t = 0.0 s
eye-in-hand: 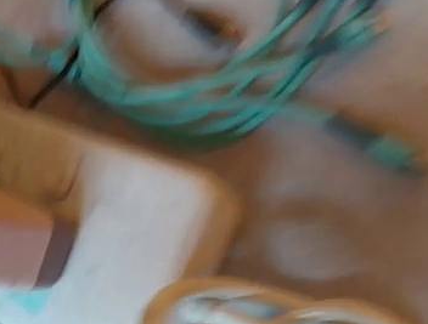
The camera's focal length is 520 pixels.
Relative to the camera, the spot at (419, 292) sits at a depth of 15.1cm.
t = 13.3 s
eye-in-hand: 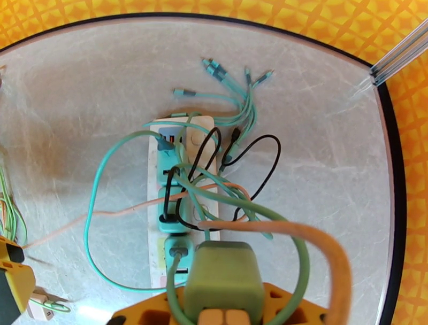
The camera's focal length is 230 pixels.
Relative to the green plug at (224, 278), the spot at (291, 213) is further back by 23.2cm.
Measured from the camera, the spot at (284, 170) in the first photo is 18.1cm away.
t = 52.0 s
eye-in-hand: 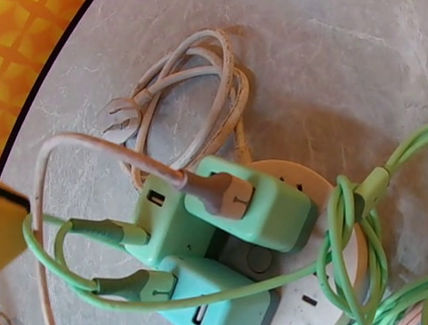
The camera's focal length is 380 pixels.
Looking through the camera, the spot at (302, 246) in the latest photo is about 15.7cm away.
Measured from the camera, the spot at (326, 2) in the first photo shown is 19.5cm away.
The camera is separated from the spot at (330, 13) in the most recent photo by 23.4cm.
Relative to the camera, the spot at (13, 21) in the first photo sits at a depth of 26.9cm.
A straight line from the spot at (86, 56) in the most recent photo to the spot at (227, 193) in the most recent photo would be 35.3cm long.
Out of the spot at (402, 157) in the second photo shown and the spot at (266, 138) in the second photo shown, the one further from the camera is the spot at (402, 157) in the second photo shown.
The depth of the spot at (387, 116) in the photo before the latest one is 38.3cm.
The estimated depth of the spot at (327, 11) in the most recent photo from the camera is 23.5cm.
